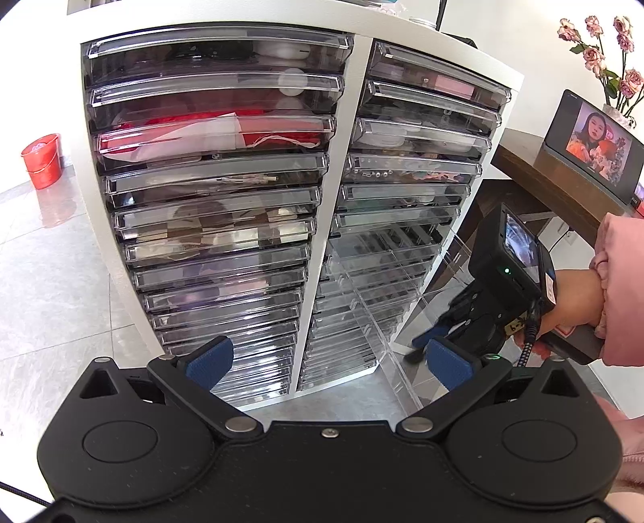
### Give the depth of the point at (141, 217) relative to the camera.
approx. 25.8 cm

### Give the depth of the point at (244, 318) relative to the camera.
approx. 45.3 cm

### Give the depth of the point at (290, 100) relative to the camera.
approx. 25.1 cm

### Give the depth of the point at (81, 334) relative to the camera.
approx. 76.3 cm

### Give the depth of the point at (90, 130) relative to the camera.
approx. 17.6 cm

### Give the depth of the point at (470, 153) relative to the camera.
approx. 39.7 cm

